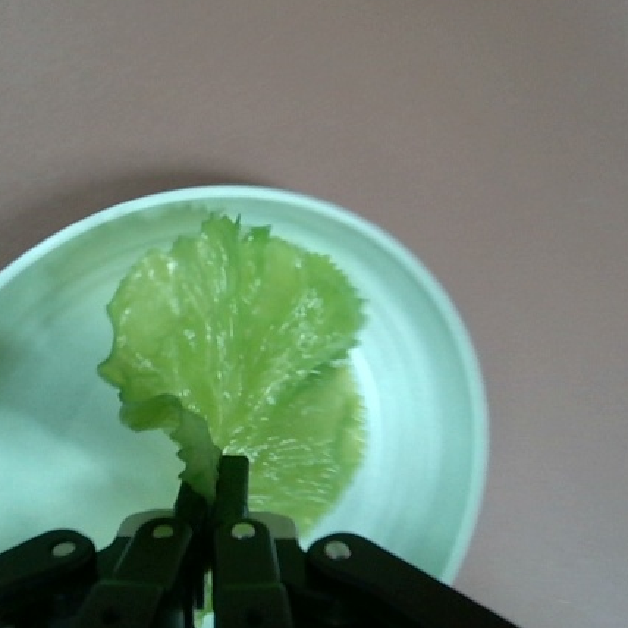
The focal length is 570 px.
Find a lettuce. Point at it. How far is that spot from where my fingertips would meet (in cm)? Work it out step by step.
Where the fingertips would meet: pixel (216, 510), depth ≈ 16.4 cm
Lettuce: pixel (235, 349), depth ≈ 16.9 cm
Ahead = object depth - fingertip depth = 16.9 - 16.4 = 0.5 cm
Right of the fingertips ≈ 0.5 cm
Down from the fingertips ≈ -4.6 cm
Total distance = √(ahead² + right² + down²) = √(0.5² + 0.5² + (-4.6)²) = 4.7 cm
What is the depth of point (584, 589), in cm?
28.5
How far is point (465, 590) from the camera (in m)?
0.26
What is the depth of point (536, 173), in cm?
23.5
